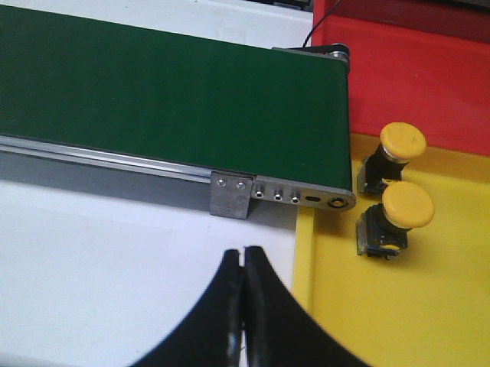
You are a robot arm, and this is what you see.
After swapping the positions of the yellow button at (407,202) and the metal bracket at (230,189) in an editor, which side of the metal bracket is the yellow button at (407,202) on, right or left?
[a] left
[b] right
[a] left
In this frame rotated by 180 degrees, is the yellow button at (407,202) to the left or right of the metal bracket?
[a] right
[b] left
[b] left
